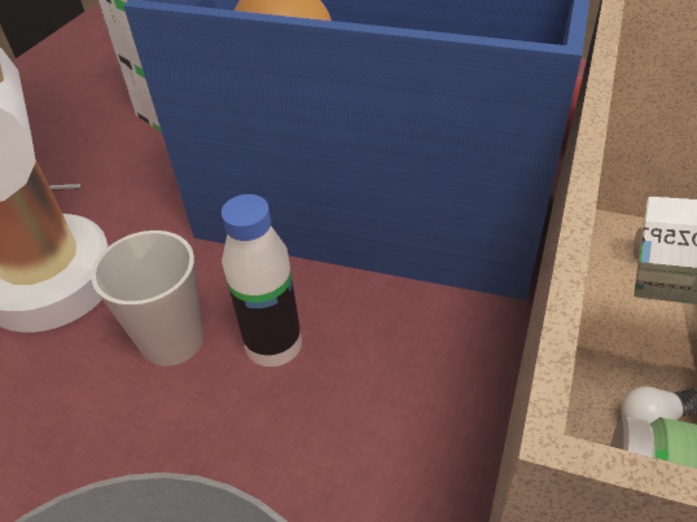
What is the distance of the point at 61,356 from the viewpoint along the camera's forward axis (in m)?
0.536

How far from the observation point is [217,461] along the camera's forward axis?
467 mm

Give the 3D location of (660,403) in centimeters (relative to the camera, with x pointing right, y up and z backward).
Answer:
(20.4, -9.4, -44.1)

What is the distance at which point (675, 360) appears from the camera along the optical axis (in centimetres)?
50.2

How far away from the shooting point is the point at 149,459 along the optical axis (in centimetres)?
47.1

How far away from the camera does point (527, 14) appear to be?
0.580 m

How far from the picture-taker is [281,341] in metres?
0.501

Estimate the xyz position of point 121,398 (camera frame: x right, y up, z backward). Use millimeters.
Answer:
(-170, -103, -507)

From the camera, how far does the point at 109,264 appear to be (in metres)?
0.494

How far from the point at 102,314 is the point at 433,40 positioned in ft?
1.134

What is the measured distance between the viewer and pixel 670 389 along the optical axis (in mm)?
486
